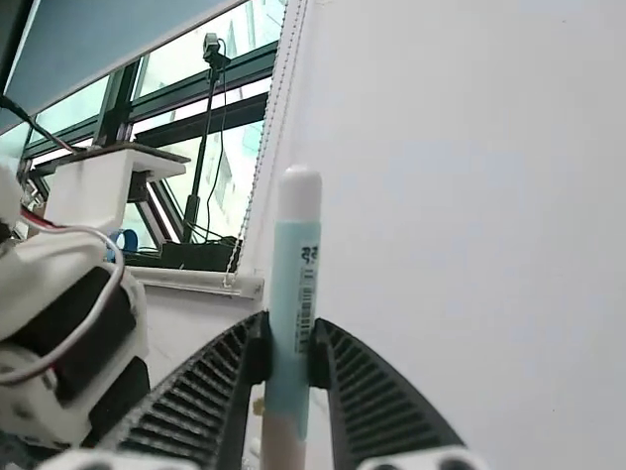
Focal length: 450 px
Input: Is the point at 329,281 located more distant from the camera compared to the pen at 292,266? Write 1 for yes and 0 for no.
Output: 1
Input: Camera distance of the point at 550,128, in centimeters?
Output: 44.7 centimeters.
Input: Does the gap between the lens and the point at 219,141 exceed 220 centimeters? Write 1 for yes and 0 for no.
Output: 0
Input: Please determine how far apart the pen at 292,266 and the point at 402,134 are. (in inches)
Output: 18.7 inches.
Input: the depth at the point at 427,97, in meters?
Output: 0.545 meters.
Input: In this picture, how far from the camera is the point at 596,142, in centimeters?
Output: 41.8 centimeters.
